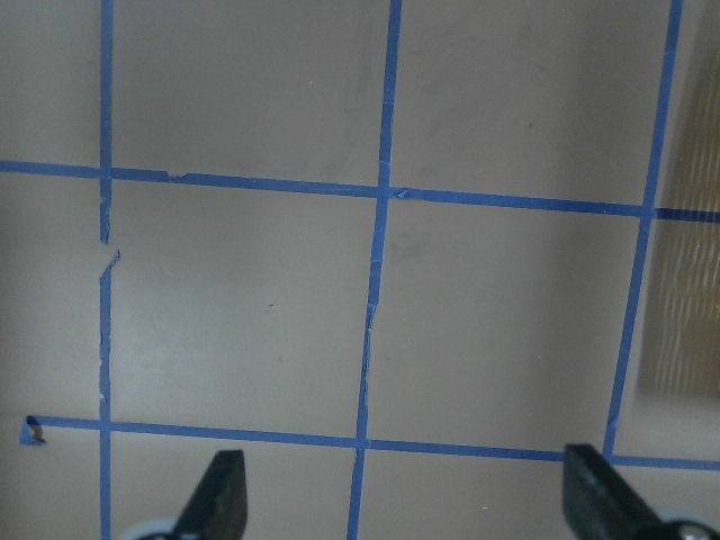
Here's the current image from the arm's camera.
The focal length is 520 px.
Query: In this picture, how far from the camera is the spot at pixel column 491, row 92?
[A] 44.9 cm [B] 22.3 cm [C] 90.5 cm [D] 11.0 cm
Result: A
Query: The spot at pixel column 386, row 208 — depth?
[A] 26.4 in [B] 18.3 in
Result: B
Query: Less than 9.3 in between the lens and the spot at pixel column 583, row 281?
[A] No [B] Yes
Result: A
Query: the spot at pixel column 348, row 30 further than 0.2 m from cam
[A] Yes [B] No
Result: A
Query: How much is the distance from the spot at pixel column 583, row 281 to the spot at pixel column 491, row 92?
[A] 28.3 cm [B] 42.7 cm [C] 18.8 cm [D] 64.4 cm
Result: C
